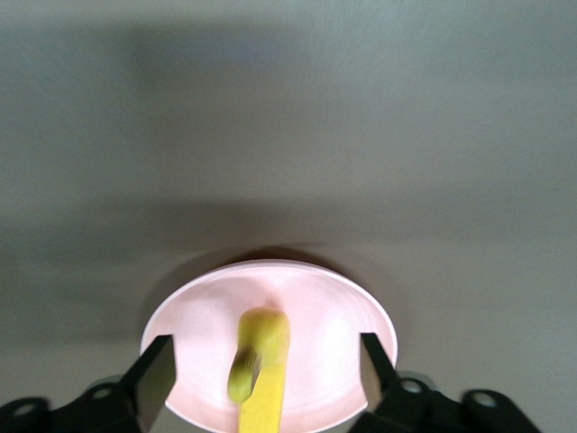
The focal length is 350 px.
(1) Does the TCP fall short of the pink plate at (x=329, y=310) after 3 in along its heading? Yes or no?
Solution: Yes.
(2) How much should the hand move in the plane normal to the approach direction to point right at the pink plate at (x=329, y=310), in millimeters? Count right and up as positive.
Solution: +41, -23
